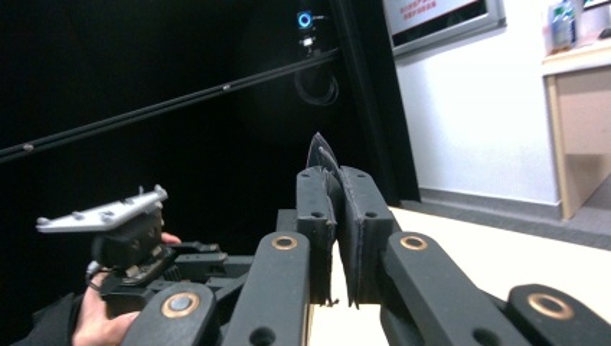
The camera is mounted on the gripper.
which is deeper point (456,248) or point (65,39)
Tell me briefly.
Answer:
Point (65,39), by depth.
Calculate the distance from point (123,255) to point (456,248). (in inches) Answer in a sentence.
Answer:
It comes to 20.0 inches.
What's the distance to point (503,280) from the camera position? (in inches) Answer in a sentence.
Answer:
I'd estimate 17.4 inches.
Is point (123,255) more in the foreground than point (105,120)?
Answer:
Yes.
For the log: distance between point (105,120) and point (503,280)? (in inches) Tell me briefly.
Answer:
Straight line: 48.4 inches.
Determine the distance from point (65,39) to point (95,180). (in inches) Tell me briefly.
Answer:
Estimated: 18.7 inches.
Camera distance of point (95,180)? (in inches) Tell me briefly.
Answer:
Roughly 43.1 inches from the viewpoint.
